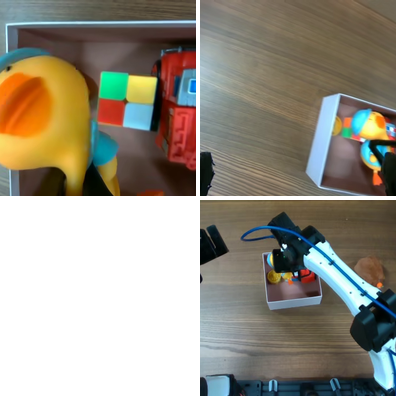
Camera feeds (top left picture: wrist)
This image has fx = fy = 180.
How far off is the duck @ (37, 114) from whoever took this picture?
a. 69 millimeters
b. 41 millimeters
a

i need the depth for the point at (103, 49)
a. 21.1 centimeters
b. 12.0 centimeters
a

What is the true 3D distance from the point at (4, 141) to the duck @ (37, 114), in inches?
0.7 inches

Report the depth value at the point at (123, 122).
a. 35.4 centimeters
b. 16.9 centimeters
b

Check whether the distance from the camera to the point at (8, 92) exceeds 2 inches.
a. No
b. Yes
b

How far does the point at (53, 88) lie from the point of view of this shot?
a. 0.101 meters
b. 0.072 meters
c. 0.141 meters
b

